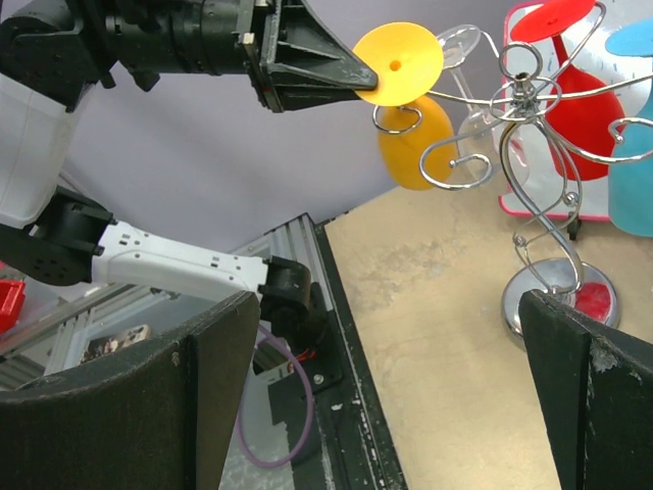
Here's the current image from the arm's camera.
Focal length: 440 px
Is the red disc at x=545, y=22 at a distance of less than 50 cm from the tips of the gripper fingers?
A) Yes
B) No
A) Yes

